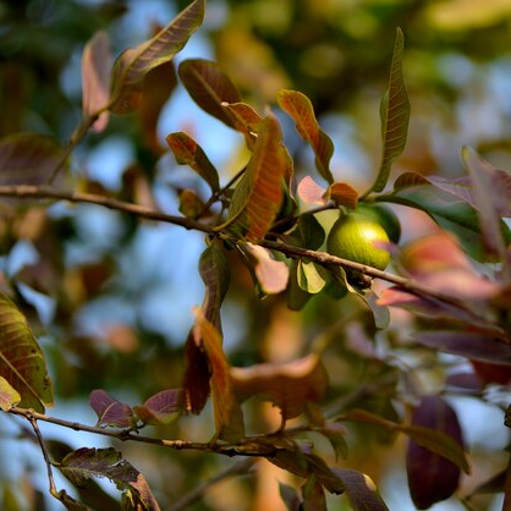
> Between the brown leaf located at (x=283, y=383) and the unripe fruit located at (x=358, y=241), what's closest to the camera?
The brown leaf.
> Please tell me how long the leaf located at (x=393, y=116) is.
Approx. 88 mm.
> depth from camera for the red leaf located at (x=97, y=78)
Approx. 848 mm.
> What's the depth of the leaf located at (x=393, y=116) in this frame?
Approx. 750 mm.
